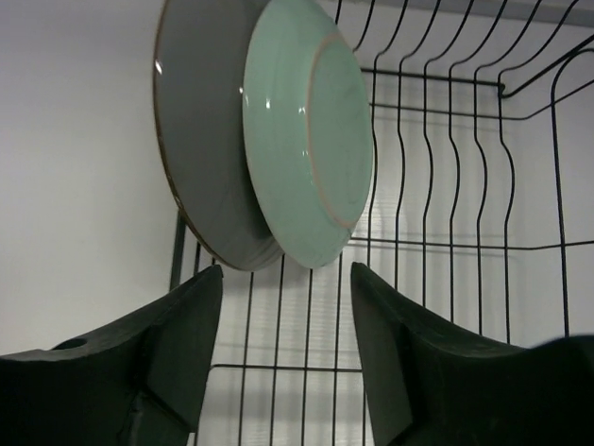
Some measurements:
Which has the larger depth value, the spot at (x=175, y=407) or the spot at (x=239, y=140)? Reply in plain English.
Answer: Of the spot at (x=175, y=407) and the spot at (x=239, y=140), the one with the larger depth is the spot at (x=239, y=140).
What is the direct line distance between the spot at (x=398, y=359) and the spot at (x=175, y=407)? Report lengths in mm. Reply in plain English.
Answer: From the spot at (x=398, y=359) to the spot at (x=175, y=407) it is 57 mm.
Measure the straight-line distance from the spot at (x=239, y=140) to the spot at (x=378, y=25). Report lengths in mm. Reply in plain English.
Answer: The actual distance between the spot at (x=239, y=140) and the spot at (x=378, y=25) is close to 286 mm.
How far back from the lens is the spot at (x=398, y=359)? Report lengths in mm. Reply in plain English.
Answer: The distance between the lens and the spot at (x=398, y=359) is 76 mm.
